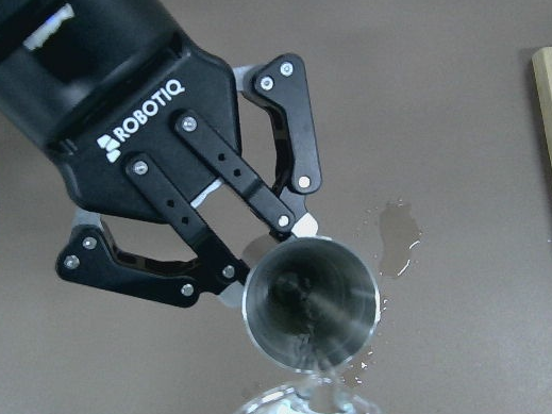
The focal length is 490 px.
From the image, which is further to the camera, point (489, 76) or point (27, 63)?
point (489, 76)

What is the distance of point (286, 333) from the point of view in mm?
201

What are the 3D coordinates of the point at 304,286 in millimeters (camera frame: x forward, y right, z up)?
(229, 13, -37)

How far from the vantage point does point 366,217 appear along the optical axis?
40.3 cm

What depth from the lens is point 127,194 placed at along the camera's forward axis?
0.202 m

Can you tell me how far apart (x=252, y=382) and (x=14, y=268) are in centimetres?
21.2

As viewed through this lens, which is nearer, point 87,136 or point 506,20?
point 87,136

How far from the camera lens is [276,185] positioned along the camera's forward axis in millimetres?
228

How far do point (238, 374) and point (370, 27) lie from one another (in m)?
0.306

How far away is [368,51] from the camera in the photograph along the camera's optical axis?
1.372 ft

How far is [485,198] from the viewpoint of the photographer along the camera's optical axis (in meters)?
0.407

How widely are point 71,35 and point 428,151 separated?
0.312m

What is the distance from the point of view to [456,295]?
398 millimetres

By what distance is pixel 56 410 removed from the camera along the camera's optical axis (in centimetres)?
37.8

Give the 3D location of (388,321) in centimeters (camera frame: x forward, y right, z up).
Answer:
(39.4, 9.0, -9.2)

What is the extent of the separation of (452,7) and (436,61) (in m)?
0.049

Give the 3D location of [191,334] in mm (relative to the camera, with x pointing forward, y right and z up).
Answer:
(388, -67, -102)

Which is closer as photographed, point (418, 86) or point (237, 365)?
point (237, 365)

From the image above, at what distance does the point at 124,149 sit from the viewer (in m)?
0.199

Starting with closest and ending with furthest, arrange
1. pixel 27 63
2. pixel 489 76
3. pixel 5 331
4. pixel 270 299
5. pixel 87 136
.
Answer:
pixel 27 63 < pixel 87 136 < pixel 270 299 < pixel 5 331 < pixel 489 76

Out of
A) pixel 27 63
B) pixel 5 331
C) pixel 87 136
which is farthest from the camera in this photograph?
pixel 5 331

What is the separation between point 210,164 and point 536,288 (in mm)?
318

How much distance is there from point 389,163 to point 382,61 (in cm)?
8.7
